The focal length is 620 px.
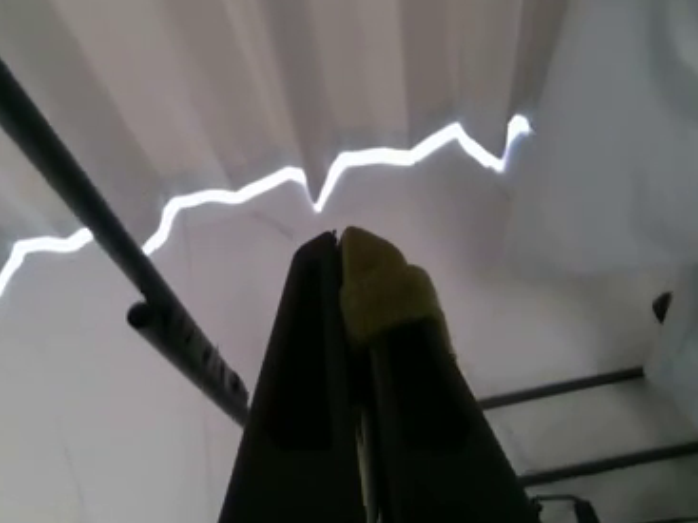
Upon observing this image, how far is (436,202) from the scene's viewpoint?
1.369 m

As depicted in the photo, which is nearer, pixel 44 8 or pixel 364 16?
pixel 44 8

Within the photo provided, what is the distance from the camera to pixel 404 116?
1.348m

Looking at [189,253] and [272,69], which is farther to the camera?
[189,253]

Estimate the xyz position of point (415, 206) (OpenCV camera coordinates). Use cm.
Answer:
(14.0, -12.0, 136.9)

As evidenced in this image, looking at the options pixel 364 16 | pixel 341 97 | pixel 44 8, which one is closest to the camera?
pixel 44 8

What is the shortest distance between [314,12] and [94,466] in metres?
0.963

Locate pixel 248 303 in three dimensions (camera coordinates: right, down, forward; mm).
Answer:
(-218, 89, 1308)

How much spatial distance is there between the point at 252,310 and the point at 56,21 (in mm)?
658

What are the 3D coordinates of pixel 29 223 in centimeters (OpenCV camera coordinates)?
(-73.1, -8.8, 134.3)

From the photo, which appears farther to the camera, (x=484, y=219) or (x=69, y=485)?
(x=484, y=219)

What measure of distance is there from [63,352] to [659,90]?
48.27 inches

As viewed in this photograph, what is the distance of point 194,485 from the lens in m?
1.145

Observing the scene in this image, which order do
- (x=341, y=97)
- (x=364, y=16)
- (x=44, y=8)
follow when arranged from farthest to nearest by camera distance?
(x=341, y=97) > (x=364, y=16) > (x=44, y=8)

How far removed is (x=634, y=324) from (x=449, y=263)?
1.172 feet

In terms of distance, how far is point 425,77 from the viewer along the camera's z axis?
1257 mm

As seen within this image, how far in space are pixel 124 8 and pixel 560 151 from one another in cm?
73.8

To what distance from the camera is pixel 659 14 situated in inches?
18.31

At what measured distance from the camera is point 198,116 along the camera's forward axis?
1215mm

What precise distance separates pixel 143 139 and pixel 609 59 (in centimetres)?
96.6

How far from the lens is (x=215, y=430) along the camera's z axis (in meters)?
1.186

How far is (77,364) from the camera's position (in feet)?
4.214

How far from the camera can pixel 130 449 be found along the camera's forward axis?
3.898ft
